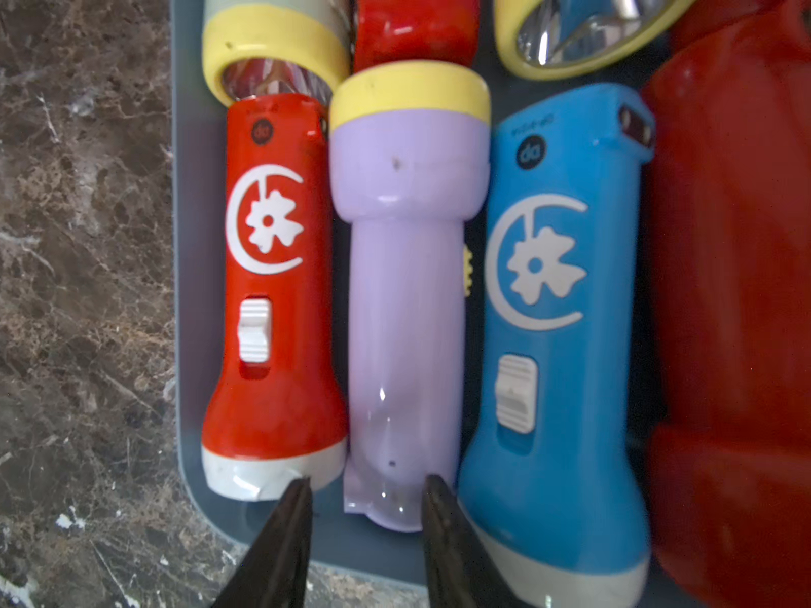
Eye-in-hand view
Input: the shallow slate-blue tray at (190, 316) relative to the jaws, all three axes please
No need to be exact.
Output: 6 cm left, 3 cm up and 3 cm forward
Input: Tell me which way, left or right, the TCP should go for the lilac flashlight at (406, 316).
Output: right
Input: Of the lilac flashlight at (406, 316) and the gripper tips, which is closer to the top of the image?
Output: the lilac flashlight at (406, 316)
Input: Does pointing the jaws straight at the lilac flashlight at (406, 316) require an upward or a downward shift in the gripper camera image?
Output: up
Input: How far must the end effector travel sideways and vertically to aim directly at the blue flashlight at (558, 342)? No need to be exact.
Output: 5 cm right and 4 cm up
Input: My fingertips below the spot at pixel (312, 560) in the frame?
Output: no
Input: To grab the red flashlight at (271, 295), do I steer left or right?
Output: left
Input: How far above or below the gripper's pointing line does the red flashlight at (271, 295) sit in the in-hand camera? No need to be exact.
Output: 4 cm up
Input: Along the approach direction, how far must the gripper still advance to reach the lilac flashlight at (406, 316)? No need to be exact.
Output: approx. 2 cm
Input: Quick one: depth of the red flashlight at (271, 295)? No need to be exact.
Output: approx. 10 cm
